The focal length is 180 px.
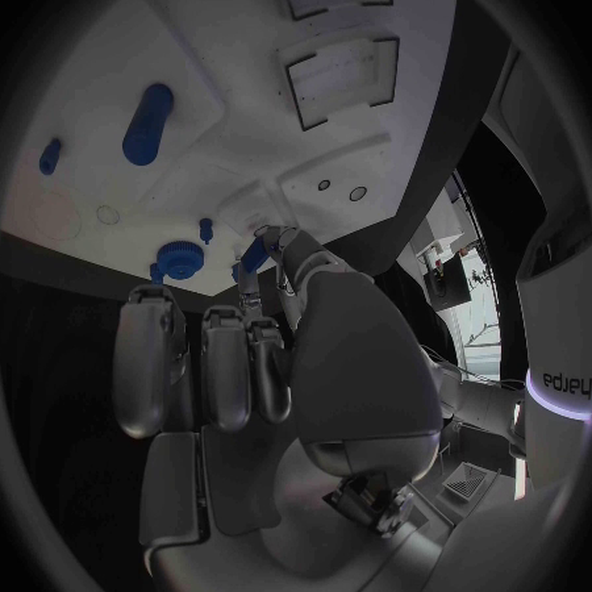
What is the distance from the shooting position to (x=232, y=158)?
0.392ft

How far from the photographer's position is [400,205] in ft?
0.828

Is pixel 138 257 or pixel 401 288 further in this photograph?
pixel 401 288

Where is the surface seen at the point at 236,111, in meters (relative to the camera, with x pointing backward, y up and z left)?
(-0.088, 0.098, 0.039)

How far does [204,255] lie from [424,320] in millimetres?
1561

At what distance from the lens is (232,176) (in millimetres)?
135

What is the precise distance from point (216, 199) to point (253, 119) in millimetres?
74

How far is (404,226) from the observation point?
0.327 meters

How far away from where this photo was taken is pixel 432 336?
117.6 centimetres

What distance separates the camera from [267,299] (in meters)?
0.520

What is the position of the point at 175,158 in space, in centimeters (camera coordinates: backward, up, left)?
(-8.7, 7.4, 7.9)

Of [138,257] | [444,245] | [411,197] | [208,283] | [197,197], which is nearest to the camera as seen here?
[197,197]

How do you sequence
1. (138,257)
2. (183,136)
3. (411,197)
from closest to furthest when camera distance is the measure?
(183,136)
(138,257)
(411,197)

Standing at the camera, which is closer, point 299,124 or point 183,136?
point 183,136

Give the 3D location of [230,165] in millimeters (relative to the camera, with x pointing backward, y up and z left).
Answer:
(-124, 87, 53)

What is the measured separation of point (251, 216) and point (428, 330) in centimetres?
154.1

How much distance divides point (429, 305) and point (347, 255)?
1.336 meters

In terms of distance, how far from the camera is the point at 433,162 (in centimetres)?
16.9

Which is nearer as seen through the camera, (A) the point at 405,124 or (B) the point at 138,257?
(A) the point at 405,124

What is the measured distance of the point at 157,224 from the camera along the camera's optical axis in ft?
0.462

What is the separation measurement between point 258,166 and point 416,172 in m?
0.207

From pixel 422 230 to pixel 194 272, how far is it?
66.49 inches

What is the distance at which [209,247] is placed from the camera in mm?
213
